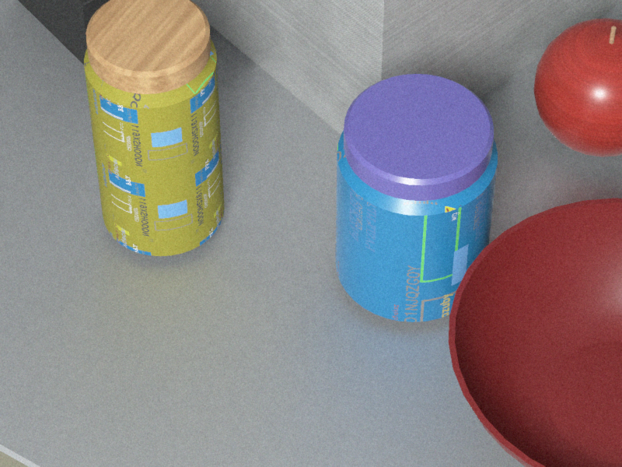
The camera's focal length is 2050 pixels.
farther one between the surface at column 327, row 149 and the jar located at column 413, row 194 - The surface at column 327, row 149
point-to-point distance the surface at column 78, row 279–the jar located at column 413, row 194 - 19 centimetres
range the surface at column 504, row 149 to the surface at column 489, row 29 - 7 centimetres
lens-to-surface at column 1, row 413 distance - 99 centimetres
